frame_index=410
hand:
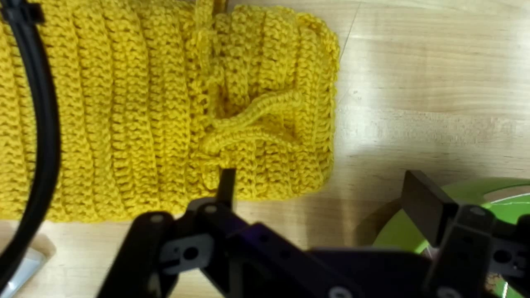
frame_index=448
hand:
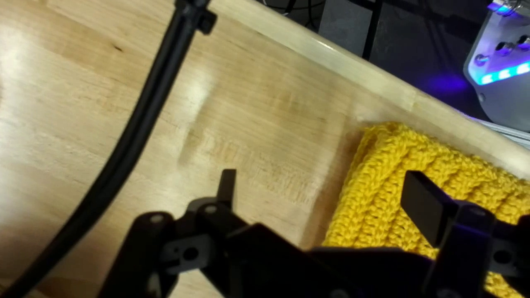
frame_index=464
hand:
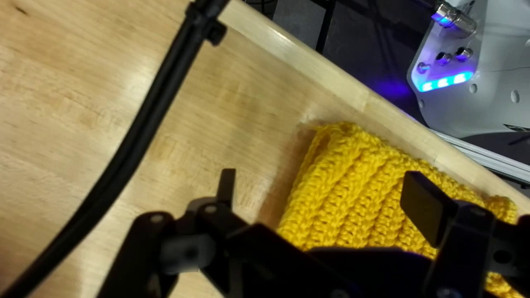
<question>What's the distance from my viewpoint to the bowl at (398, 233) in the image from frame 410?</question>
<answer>Roughly 0.204m</answer>
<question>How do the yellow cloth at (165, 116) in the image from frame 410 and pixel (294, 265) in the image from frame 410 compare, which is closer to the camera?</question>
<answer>Pixel (294, 265) in the image from frame 410</answer>
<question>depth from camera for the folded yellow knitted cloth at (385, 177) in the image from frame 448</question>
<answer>Roughly 0.219m</answer>
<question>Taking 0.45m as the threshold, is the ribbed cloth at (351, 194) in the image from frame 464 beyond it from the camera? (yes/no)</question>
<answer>No</answer>
